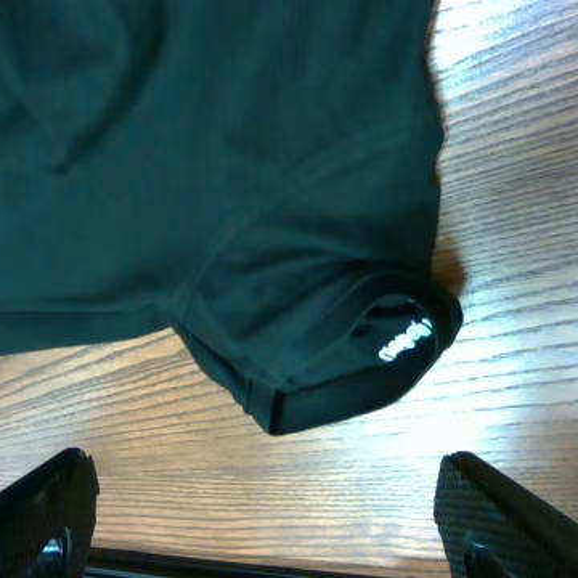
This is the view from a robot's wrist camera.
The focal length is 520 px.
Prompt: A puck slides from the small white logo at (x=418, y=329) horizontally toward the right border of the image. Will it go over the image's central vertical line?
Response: No

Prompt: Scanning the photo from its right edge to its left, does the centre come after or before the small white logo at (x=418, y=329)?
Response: After

